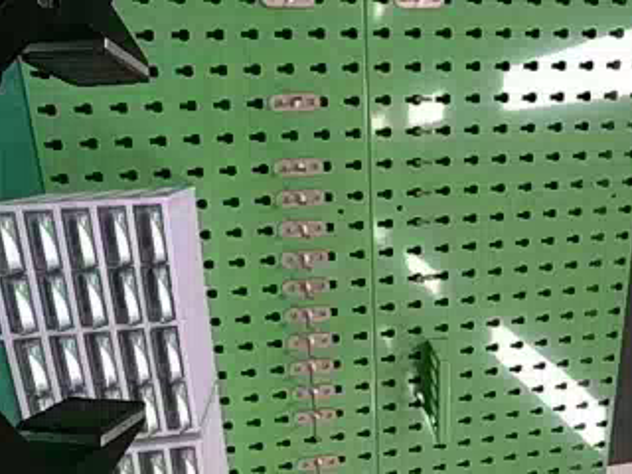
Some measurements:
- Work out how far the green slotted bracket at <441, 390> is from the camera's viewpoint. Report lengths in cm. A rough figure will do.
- Roughly 70 centimeters.
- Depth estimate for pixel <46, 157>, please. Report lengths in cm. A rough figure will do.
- It's roughly 66 centimeters from the lens.
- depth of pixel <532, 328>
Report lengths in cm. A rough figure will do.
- About 76 centimeters from the camera.
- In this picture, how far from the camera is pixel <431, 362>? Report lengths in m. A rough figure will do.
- 0.72 meters, roughly.
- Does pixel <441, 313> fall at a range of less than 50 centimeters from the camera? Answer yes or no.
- No.
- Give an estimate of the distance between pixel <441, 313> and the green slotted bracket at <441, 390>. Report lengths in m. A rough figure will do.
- Close to 0.13 meters.
